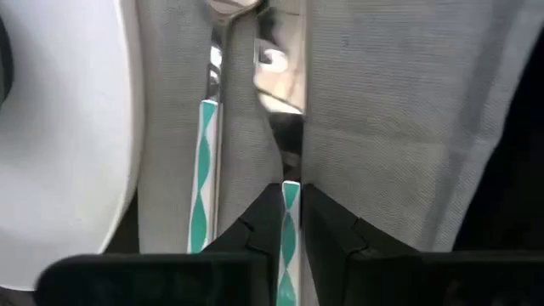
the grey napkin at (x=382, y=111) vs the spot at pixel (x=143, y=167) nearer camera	the grey napkin at (x=382, y=111)
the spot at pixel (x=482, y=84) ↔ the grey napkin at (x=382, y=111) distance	0.025 m
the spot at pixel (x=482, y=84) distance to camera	0.072 m
